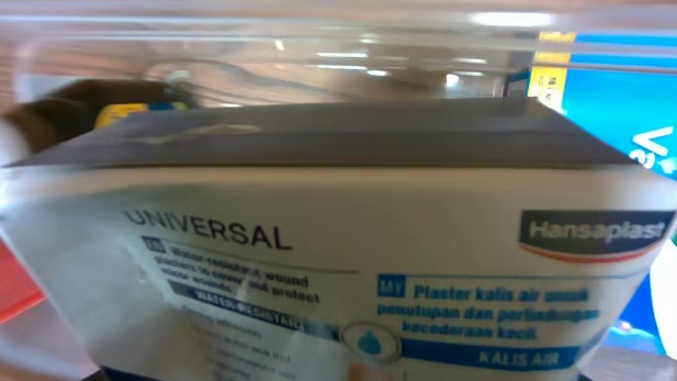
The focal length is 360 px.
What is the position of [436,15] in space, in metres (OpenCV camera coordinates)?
(0.046, -0.082, 0.167)

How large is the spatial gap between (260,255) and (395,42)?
0.154 m

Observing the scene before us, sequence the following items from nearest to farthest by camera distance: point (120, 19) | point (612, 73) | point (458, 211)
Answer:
1. point (458, 211)
2. point (612, 73)
3. point (120, 19)

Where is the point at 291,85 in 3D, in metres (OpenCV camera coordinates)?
(-0.025, -0.056, 0.189)

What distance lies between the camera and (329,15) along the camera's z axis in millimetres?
176

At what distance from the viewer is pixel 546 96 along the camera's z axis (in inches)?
5.05

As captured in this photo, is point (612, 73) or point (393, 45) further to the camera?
point (393, 45)

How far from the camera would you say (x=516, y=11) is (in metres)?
0.160

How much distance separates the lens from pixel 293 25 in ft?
0.591

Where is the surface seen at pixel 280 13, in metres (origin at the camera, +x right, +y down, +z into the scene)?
(-0.030, -0.090, 0.180)

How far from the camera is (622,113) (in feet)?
0.407

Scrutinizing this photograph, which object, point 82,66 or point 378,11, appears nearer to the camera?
point 378,11

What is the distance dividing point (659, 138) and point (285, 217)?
5.61 inches

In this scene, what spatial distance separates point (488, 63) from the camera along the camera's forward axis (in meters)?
0.167

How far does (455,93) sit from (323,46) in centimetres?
7.0

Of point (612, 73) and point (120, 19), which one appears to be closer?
point (612, 73)

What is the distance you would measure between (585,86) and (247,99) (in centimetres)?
15.5

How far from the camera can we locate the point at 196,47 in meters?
0.194

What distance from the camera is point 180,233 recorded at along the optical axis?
50 mm

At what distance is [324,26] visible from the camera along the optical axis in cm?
17.8

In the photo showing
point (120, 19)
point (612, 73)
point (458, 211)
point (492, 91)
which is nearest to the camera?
point (458, 211)

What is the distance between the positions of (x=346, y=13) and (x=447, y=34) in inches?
1.96
